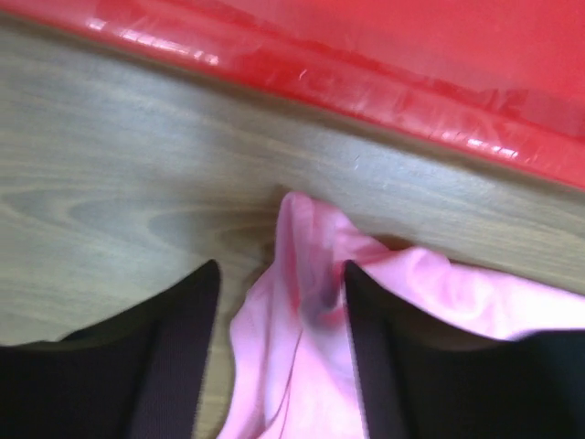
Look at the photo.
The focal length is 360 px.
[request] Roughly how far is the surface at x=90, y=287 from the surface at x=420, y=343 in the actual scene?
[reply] 164 mm
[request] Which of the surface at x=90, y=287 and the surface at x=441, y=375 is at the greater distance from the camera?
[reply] the surface at x=90, y=287
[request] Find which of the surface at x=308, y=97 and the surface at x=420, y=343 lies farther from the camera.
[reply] the surface at x=308, y=97
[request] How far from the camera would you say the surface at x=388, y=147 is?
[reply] 179 mm
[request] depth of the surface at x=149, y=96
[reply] 156 mm
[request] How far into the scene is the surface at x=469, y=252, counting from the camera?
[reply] 202 mm
